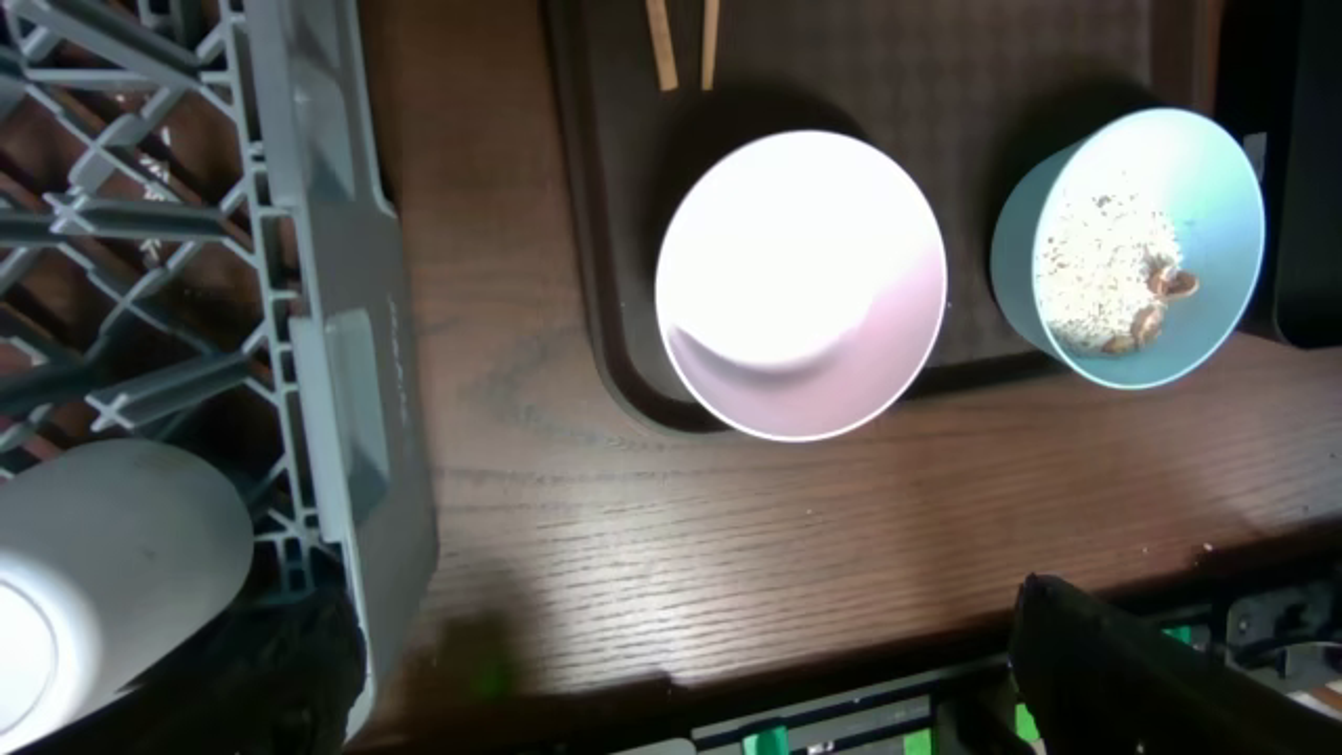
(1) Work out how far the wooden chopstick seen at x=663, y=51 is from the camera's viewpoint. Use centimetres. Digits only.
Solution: 28.1
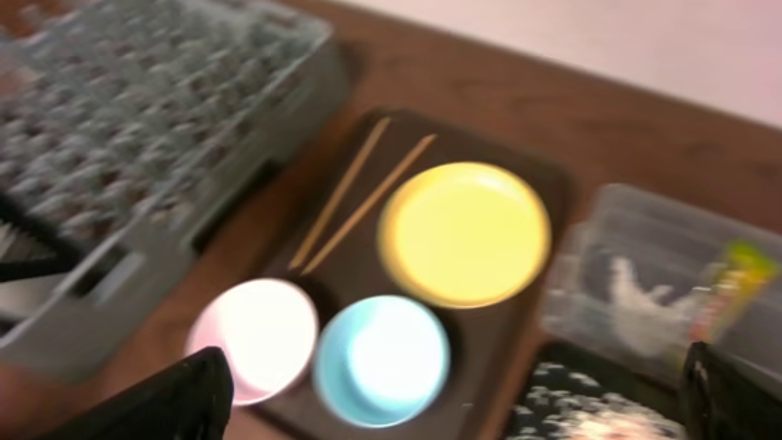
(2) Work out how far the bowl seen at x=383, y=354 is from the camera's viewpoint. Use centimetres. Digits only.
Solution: 46.8
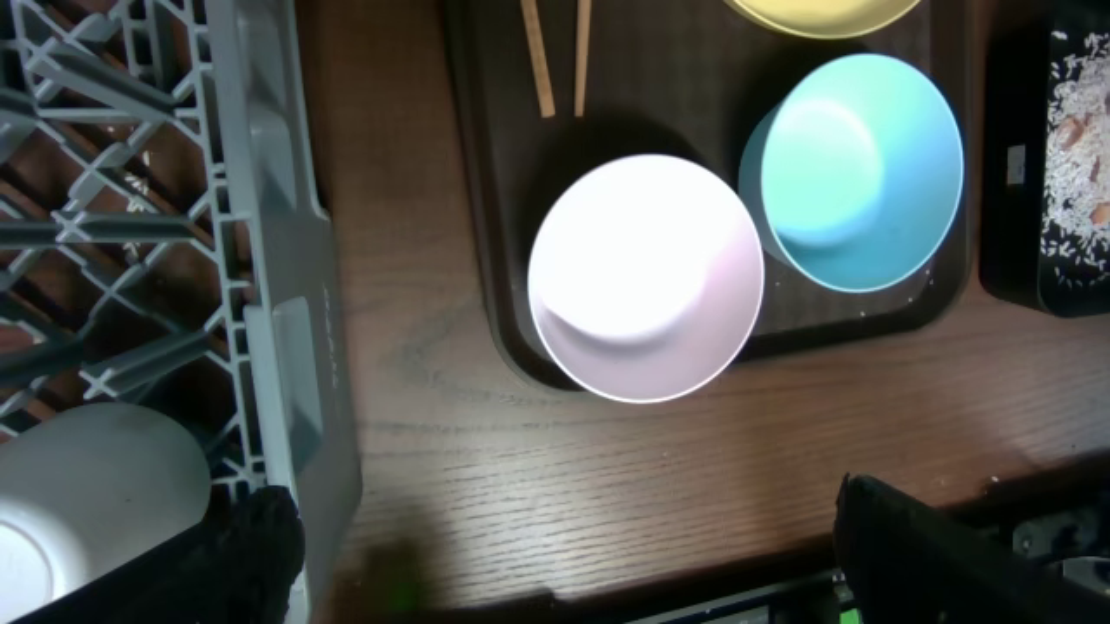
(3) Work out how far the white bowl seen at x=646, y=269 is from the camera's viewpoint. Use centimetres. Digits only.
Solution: 31.3
